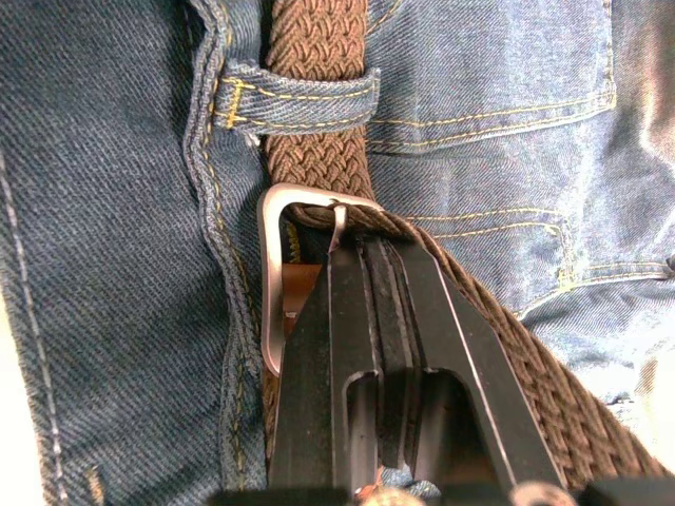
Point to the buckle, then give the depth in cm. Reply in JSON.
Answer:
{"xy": [276, 286], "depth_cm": 9.3}

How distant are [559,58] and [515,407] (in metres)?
0.185

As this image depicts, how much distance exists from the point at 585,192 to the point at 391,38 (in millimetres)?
143

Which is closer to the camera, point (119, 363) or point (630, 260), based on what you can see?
point (119, 363)

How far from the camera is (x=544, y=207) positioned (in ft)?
0.584

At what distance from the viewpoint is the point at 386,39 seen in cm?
12.6

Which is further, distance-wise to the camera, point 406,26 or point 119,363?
point 406,26

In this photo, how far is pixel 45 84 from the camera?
79mm

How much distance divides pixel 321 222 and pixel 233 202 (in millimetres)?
21

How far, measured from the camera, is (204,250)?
95mm

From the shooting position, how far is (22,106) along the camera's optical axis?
0.078 metres

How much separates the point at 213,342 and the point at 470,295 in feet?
0.186

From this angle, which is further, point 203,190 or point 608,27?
point 608,27

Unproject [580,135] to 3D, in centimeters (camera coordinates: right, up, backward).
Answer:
(12.2, 5.8, -20.6)

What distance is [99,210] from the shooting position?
8.5cm

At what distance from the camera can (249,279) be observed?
3.77 inches

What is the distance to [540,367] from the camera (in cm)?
6.6

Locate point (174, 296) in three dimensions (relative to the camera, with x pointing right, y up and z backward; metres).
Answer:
(-0.036, -0.010, -0.091)
